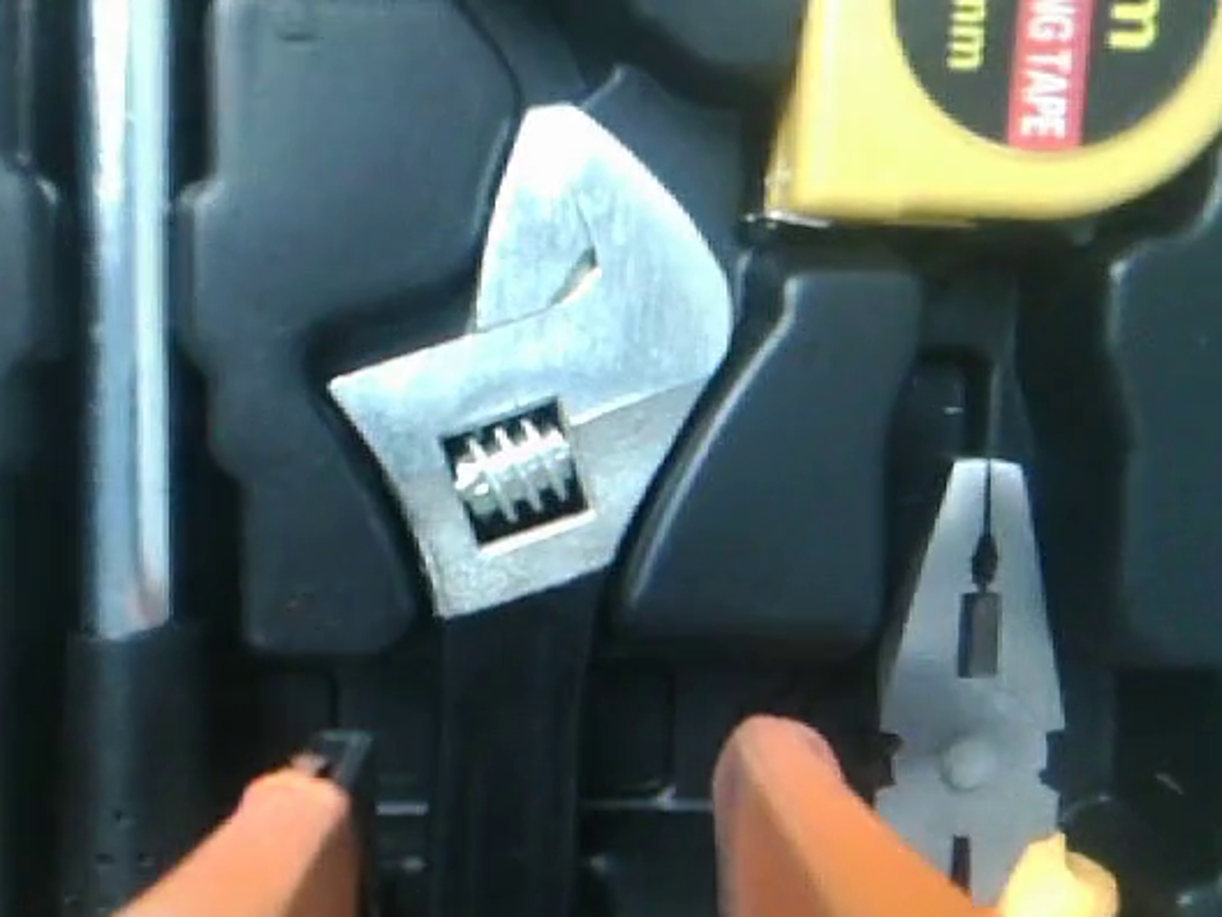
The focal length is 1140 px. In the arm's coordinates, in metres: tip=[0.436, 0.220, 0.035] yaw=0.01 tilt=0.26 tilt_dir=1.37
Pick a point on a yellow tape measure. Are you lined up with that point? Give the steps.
Yellow tape measure: pixel (931, 109)
Going straight down, the gripper lands at: (543, 743)
Gap right in the image ~ 0.043 m
Gap up in the image ~ 0.078 m
Image right, in the arm's axes = (cos(yaw), sin(yaw)) = (cos(0.01), sin(0.01)) = (1.000, 0.010)
Image up, in the arm's axes = (-sin(yaw), cos(yaw)) = (-0.010, 1.000)
Move = gap right * image right + gap up * image up = 0.043 * (1.000, 0.010) + 0.078 * (-0.010, 1.000) = (0.042, 0.078) m
New position = tip + move = (0.436, 0.220) + (0.042, 0.078) = (0.478, 0.298) m
Length of the move = sqrt(0.042**2 + 0.078**2) = 0.089 m
Lined up (within 0.02 m)? 0.089 >= 0.02, so no
